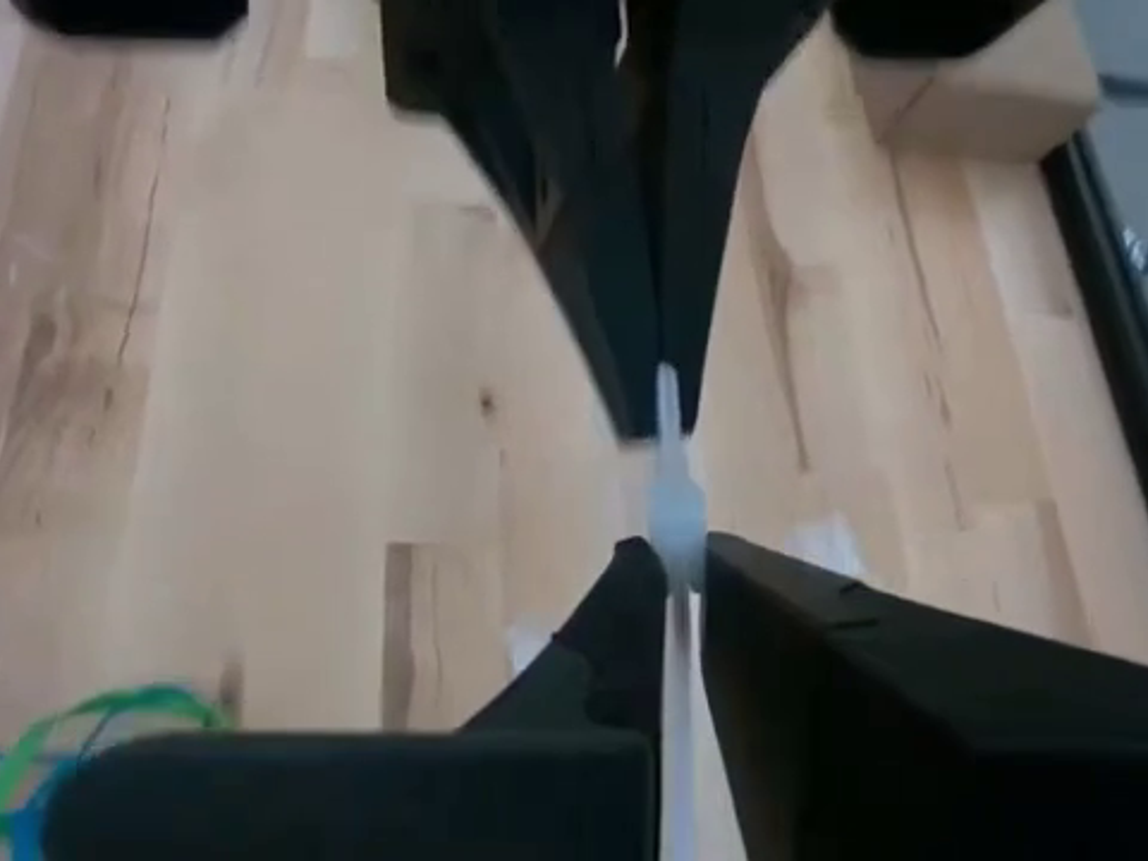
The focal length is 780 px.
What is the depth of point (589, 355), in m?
0.120
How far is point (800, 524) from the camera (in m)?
0.331
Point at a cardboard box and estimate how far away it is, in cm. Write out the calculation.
Pixel: (1000, 104)
Opposite edges: (872, 127), (1090, 66)
Apparent size = sqrt((1090 - 872)**2 + (127 - 66)**2) = 226 px
True size ~ 11.7 cm
Depth = focal length * true size / apparent size = 780 * 11.7 / 226 = 40.4 cm
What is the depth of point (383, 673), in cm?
27.4
